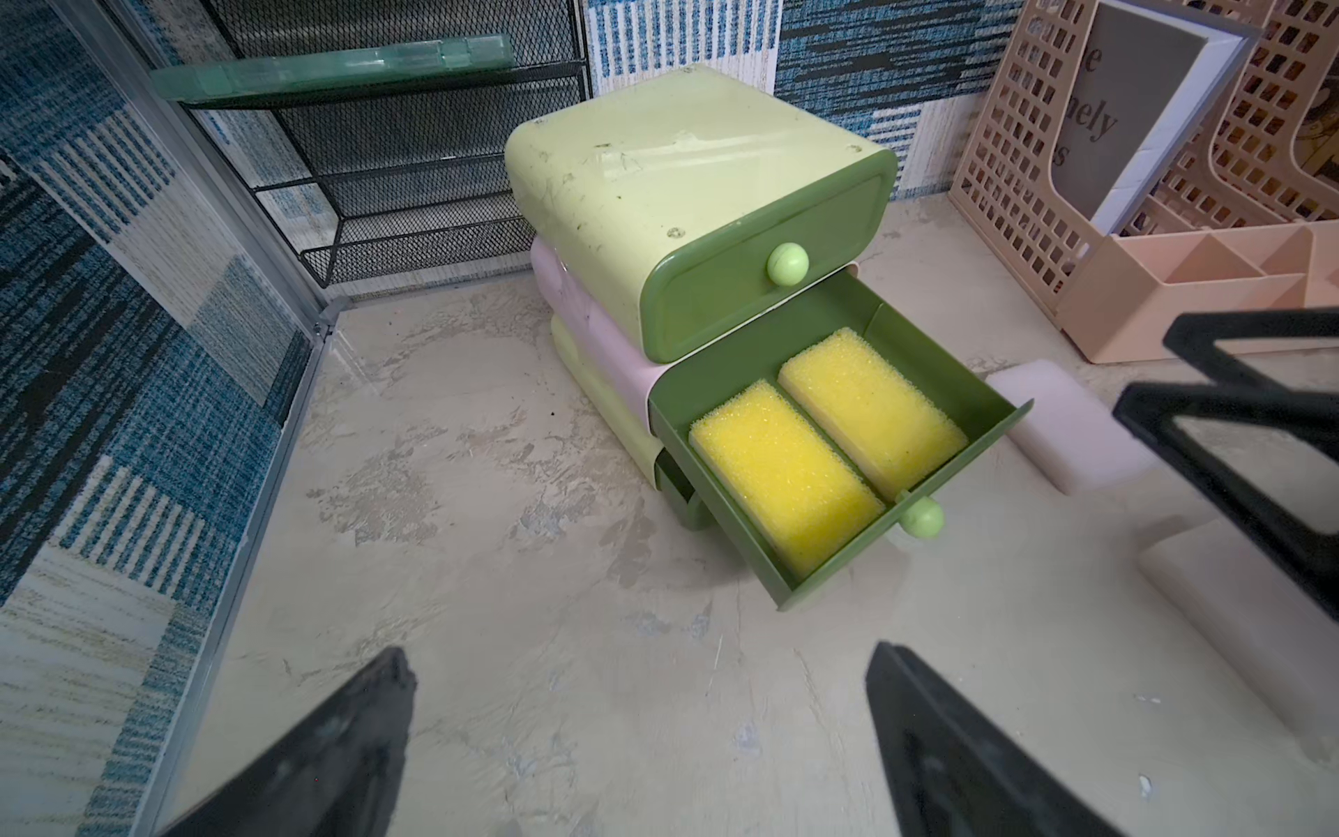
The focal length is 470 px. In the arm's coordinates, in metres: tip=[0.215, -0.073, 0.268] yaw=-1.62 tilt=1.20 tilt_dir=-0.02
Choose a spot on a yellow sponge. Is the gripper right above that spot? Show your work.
Yellow sponge: at (895, 434)
Where the gripper would land: (675, 791)
Offset right in the image: about 0.160 m
Offset up in the image: about 0.175 m
Image right, in the arm's axes = (cos(yaw), sin(yaw)) = (cos(-1.62), sin(-1.62)) = (-0.049, -0.999)
Image up, in the arm's axes = (-sin(yaw), cos(yaw)) = (0.999, -0.049)
Move = offset right * image right + offset up * image up = 0.160 * (-0.049, -0.999) + 0.175 * (0.999, -0.049) = (0.167, -0.168) m
New position = tip + move = (0.215, -0.073) + (0.167, -0.168) = (0.382, -0.241) m
Distance to move = sqrt(0.167^2 + (-0.168)^2) = 0.237 m
Lined up (within 0.02 m)? 0.237 >= 0.02, so no
